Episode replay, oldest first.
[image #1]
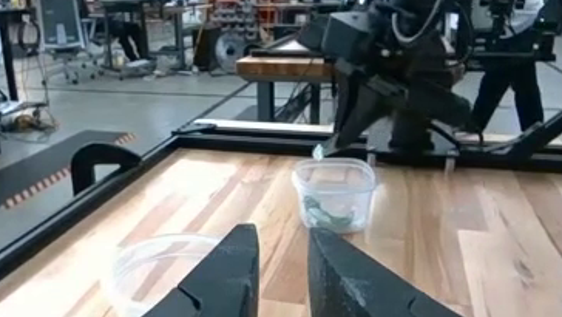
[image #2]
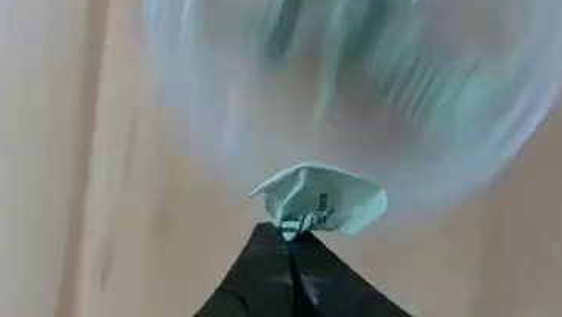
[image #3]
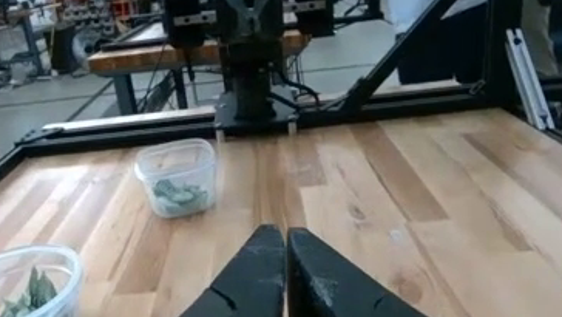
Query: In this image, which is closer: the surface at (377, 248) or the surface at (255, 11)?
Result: the surface at (377, 248)
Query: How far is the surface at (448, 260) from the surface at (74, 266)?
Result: 29.5 cm
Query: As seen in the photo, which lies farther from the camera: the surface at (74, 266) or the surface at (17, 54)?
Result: the surface at (17, 54)
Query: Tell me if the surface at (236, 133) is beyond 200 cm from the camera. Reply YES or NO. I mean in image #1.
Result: NO
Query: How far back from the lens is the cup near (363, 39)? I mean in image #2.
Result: 17.8 cm
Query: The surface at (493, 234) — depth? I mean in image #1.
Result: 54.2 cm
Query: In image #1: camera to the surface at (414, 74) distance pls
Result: 48.4 cm
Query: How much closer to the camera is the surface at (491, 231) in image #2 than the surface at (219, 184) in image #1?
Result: 49.2 cm
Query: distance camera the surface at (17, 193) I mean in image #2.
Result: 20.1 cm
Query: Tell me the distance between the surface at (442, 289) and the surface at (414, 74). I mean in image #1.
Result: 19.7 cm
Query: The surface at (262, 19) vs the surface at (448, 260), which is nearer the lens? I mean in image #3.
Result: the surface at (448, 260)
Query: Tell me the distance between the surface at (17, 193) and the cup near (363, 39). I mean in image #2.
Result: 15.2 cm
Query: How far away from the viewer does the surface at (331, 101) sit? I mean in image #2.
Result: 18.1 cm
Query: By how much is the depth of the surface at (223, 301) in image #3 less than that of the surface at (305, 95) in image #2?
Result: 11.2 cm
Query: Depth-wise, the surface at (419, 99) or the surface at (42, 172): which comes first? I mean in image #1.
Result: the surface at (419, 99)
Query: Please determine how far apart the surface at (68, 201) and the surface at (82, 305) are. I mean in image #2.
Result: 4.4 cm
